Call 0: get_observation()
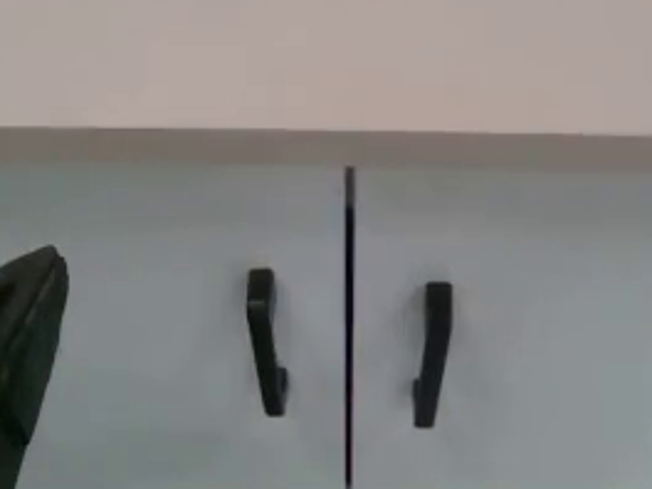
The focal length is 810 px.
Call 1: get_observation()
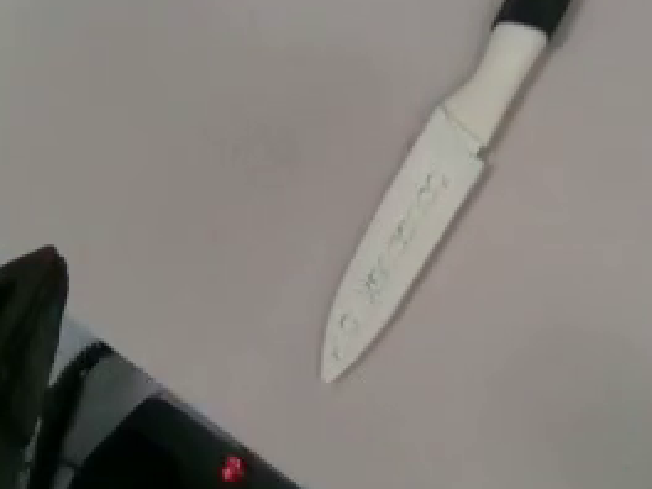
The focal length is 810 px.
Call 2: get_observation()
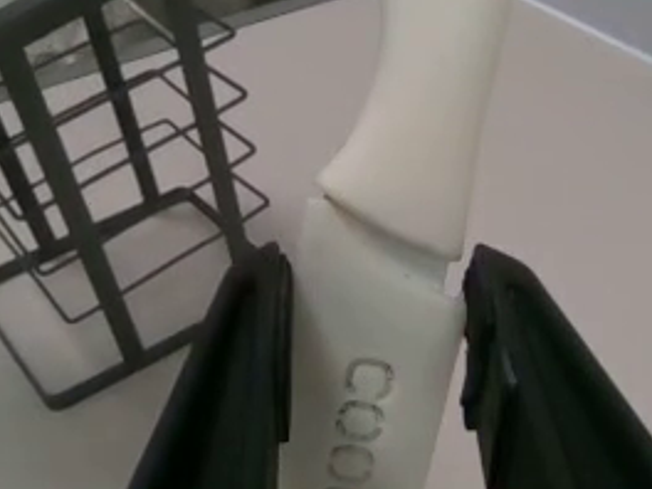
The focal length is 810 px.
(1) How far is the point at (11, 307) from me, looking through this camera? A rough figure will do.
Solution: 18 inches
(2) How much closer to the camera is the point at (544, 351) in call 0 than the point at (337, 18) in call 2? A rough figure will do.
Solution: 13 inches
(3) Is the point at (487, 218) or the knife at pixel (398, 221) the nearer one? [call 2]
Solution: the knife at pixel (398, 221)
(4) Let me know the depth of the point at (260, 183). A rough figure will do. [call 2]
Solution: 21 inches
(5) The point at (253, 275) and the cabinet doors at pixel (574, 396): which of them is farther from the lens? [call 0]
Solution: the cabinet doors at pixel (574, 396)
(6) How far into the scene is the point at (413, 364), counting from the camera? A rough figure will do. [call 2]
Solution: 4 inches
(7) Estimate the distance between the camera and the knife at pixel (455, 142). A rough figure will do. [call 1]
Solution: 12 inches
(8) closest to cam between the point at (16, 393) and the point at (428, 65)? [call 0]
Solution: the point at (16, 393)
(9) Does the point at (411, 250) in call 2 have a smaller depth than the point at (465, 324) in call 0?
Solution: yep
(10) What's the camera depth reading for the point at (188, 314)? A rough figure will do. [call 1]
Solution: 13 inches
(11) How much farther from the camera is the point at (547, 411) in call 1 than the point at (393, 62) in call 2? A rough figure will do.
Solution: 7 inches
